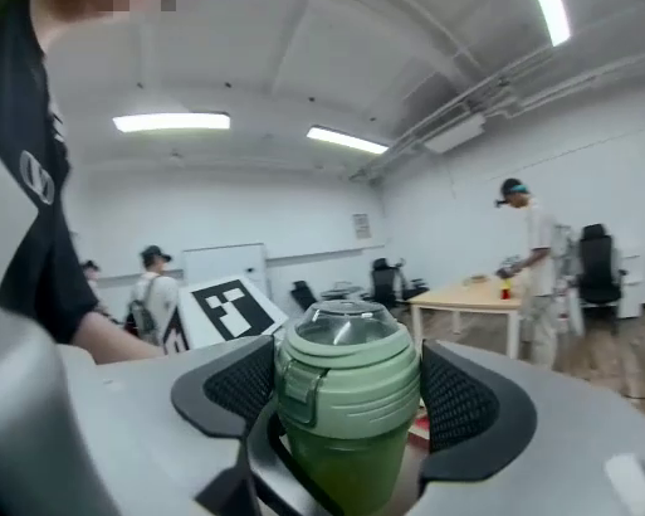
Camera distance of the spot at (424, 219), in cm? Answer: Somewhere near 340.8 centimeters.
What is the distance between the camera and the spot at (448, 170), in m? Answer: The depth is 2.760 meters.
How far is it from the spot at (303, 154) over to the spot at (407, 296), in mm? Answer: Around 3364 millimeters, point to point.
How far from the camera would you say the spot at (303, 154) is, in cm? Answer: The spot at (303, 154) sits about 336.8 centimeters away.
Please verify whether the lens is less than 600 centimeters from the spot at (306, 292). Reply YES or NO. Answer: YES
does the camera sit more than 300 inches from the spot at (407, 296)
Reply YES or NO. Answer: NO
